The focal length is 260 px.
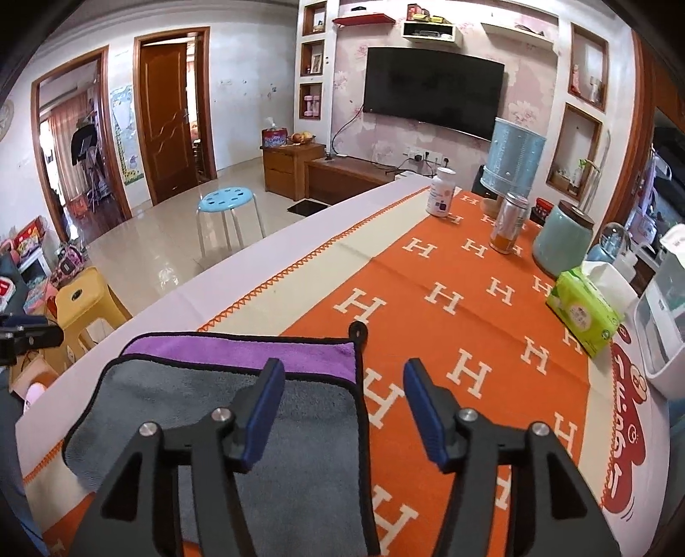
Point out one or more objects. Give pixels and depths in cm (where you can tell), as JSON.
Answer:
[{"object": "green wipes pack", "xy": [587, 313]}, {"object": "orange tablecloth", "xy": [450, 274], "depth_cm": 36.8}, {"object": "pale green pot", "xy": [561, 240], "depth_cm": 35.0}, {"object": "white bottle", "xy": [441, 193], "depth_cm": 47.7}, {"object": "white bin", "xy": [664, 326]}]

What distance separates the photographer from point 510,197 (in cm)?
37.4

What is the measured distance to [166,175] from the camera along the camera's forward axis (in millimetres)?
2404

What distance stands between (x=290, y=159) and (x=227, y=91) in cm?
164.2

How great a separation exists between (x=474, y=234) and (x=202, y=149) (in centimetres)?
343.1

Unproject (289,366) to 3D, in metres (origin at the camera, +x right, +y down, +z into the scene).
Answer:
(-0.051, 0.068, 0.239)

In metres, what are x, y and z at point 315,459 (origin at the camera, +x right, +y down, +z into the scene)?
(-0.021, 0.125, 0.170)

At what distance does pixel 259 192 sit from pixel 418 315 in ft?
8.294

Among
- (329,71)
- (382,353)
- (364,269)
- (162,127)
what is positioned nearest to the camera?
(382,353)

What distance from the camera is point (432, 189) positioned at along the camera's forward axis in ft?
1.595

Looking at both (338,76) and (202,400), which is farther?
(338,76)

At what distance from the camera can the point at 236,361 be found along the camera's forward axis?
23.7cm

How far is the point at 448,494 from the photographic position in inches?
6.19

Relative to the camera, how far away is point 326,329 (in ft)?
0.928

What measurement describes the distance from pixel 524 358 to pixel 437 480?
187mm

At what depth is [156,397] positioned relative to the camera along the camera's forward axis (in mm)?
191

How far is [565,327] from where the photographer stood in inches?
11.76

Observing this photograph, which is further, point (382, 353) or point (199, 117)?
point (199, 117)
